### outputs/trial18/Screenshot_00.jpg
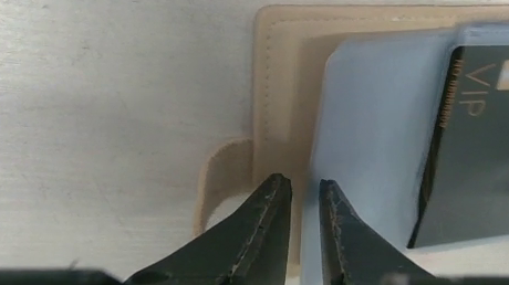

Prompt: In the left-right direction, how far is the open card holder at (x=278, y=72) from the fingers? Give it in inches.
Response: left by 0.3

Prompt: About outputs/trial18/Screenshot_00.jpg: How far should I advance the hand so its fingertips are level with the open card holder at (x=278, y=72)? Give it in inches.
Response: 0.9

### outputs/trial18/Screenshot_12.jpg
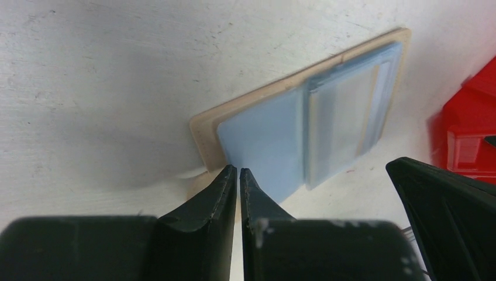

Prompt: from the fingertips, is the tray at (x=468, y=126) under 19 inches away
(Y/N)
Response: Y

